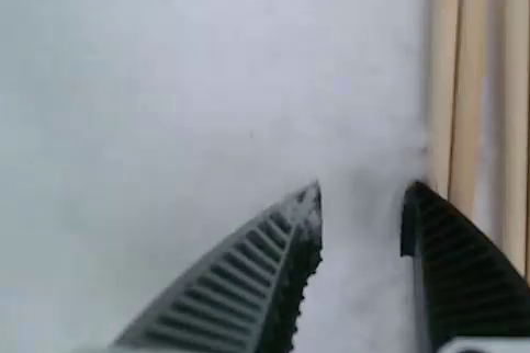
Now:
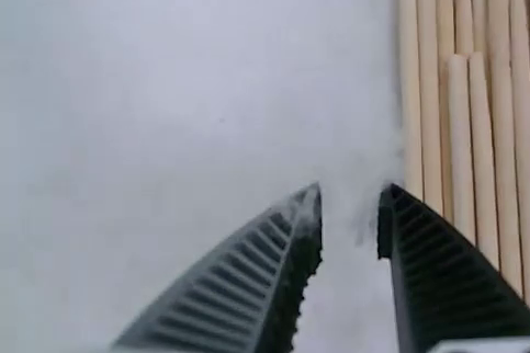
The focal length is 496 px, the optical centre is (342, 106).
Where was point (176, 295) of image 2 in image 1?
on the gripper
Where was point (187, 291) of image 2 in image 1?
on the gripper
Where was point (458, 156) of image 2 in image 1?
out of view
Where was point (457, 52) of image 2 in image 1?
out of view
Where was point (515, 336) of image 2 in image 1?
on the gripper
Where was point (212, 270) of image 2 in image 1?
on the gripper
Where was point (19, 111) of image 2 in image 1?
out of view
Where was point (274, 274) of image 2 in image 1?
on the gripper
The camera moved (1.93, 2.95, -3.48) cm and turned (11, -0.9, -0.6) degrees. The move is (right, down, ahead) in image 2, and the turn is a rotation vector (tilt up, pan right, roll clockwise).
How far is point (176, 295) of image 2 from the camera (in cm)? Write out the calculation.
Match in image 1: it moves with the camera, so can't triangulate
Depth by eye ≈ 9.4 cm
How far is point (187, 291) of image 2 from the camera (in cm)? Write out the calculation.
Match in image 1: it moves with the camera, so can't triangulate
Depth by eye ≈ 9.5 cm
